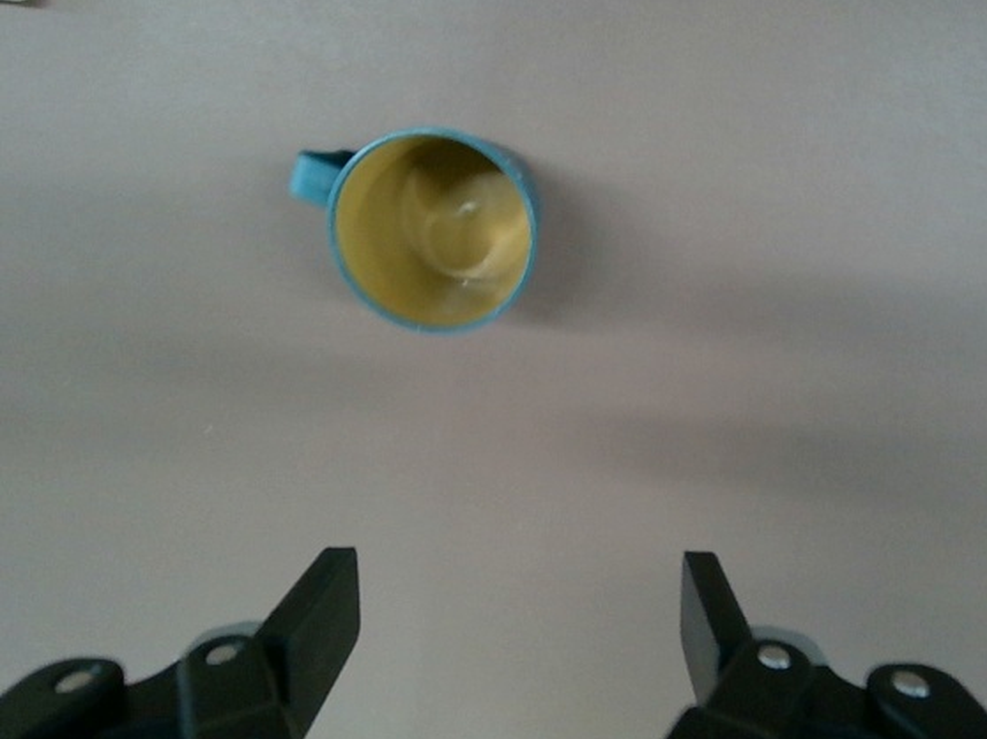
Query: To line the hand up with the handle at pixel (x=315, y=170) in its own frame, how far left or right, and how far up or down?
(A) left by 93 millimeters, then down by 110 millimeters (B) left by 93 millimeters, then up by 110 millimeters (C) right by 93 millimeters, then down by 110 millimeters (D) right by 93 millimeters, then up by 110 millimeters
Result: B
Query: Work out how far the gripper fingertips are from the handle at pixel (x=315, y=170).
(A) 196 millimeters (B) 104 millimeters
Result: A
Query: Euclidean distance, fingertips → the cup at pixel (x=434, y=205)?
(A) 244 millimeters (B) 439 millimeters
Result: A
